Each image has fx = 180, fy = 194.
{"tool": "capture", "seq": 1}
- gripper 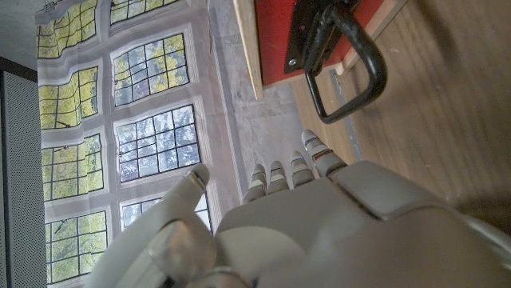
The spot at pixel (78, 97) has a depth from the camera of 61 centimetres.
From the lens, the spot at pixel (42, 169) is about 58 centimetres away.
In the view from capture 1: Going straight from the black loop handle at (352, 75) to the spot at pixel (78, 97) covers 83 centimetres.
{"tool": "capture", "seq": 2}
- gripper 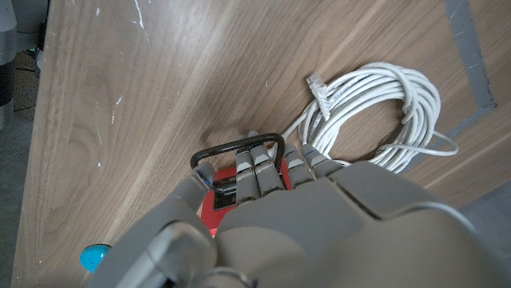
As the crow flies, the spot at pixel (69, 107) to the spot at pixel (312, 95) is 26 centimetres.
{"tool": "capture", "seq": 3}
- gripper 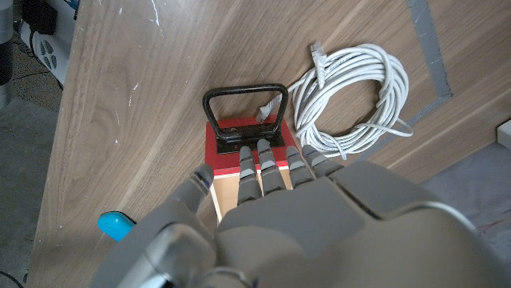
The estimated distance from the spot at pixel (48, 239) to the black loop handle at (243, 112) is 49 centimetres.
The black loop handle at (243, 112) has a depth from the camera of 26 centimetres.
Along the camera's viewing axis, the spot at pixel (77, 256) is 44 centimetres out.
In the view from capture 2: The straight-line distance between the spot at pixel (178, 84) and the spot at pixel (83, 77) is 8 centimetres.
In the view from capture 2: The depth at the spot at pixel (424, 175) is 32 centimetres.
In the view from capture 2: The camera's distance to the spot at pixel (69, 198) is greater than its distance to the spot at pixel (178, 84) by 6 centimetres.
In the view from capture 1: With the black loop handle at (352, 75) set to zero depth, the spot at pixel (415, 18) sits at -8 centimetres.
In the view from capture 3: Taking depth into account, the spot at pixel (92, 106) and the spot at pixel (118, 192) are 17 centimetres apart.
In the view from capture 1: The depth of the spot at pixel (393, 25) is 13 centimetres.
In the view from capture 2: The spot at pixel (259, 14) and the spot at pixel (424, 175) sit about 38 centimetres from each other.
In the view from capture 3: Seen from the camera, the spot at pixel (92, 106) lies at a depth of 22 centimetres.
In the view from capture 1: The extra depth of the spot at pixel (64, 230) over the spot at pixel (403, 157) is 40 centimetres.
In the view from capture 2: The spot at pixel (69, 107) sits 18 centimetres from the camera.
